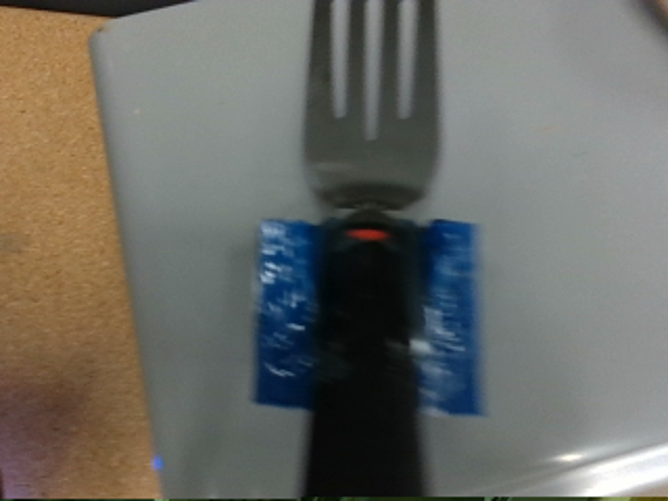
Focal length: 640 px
distance from camera to the spot at pixel x=168, y=19 (inches) = 8.6
depth to the spot at pixel x=439, y=113 (inches) = 8.0
range to the spot at pixel x=625, y=278 (inches) = 7.2
which farther the spot at pixel x=358, y=126 vs the spot at pixel x=9, y=466 = spot at pixel x=9, y=466
farthest of the spot at pixel x=445, y=226 and the spot at pixel x=612, y=458 = spot at pixel x=612, y=458
Euclidean the spot at pixel x=9, y=466–the spot at pixel x=168, y=19 (inches) = 13.0
